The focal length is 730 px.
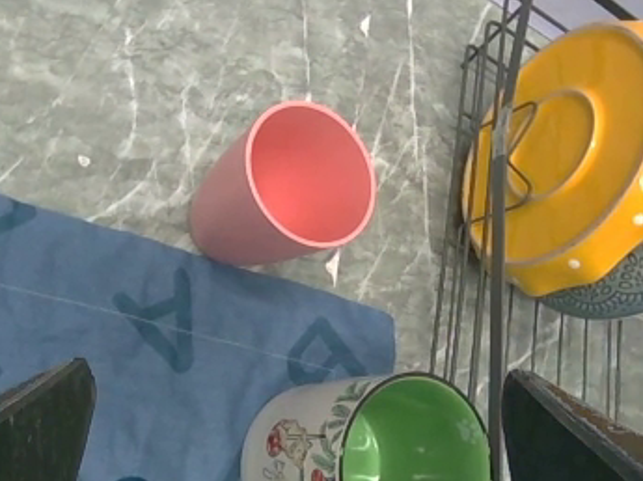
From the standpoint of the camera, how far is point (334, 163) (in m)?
0.412

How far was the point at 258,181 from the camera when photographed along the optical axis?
45.0 centimetres

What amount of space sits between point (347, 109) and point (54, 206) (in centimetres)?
22.9

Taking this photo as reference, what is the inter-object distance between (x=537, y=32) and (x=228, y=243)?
16.62 inches

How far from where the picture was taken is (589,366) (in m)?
0.630

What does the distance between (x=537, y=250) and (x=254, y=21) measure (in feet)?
0.815

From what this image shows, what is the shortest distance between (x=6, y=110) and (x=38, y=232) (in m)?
0.070

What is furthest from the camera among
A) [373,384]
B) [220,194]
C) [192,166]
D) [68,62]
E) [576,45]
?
[576,45]

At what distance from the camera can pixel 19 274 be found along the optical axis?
0.385 metres

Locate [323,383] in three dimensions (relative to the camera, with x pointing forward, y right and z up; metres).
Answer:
(0.424, 0.001, -0.084)

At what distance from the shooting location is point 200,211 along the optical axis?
0.426 metres

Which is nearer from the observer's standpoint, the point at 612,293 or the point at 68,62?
the point at 68,62

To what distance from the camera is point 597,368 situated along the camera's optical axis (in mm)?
636

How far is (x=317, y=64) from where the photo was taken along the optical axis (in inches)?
21.21

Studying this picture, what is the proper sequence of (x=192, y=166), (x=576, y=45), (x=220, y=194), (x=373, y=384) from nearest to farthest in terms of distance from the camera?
1. (x=373, y=384)
2. (x=220, y=194)
3. (x=192, y=166)
4. (x=576, y=45)

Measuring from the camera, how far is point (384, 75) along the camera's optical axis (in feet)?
1.879

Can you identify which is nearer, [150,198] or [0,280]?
[0,280]

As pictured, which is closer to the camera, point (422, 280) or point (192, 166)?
point (192, 166)

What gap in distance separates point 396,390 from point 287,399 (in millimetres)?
67

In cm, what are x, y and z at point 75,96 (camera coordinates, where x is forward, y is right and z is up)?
(43.1, -14.3, 8.4)

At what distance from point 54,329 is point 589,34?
0.390m

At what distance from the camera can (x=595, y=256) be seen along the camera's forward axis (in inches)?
17.33

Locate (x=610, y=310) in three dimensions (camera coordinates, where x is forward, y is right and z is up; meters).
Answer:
(0.483, 0.193, -0.047)
